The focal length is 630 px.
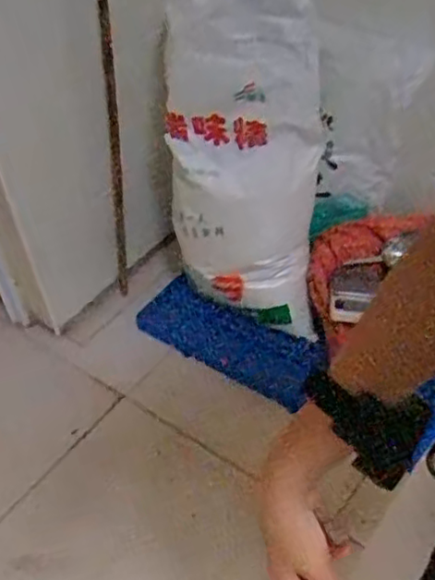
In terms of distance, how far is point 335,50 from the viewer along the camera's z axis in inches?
55.35

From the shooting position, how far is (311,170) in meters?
1.590

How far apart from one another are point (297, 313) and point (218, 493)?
533 millimetres

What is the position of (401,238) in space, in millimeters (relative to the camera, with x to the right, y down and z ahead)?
(469, -123, 1738)

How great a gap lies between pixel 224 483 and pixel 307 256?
624mm

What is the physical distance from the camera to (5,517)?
4.865 feet

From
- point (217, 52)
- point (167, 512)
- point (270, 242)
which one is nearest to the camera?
point (217, 52)

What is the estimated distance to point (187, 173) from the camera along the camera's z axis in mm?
1516

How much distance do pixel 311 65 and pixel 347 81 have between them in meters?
0.132

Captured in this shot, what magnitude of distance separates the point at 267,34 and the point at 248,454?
3.052 ft

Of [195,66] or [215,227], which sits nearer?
[195,66]

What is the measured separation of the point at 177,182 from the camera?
152.2cm

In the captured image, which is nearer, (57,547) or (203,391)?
(57,547)

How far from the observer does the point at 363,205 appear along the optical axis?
1.752m

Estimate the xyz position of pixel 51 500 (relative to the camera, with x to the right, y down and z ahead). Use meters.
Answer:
(-0.411, 0.520, 1.481)

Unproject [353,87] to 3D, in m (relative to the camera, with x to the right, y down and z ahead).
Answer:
(0.291, -0.437, 1.506)

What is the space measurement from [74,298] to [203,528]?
0.783 meters

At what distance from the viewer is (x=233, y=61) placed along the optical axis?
4.369 ft

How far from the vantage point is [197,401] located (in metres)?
1.654

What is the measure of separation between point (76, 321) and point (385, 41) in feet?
3.596

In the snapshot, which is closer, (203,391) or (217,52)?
(217,52)

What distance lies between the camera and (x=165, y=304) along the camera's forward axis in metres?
1.723

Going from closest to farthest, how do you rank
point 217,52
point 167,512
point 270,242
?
point 217,52, point 167,512, point 270,242
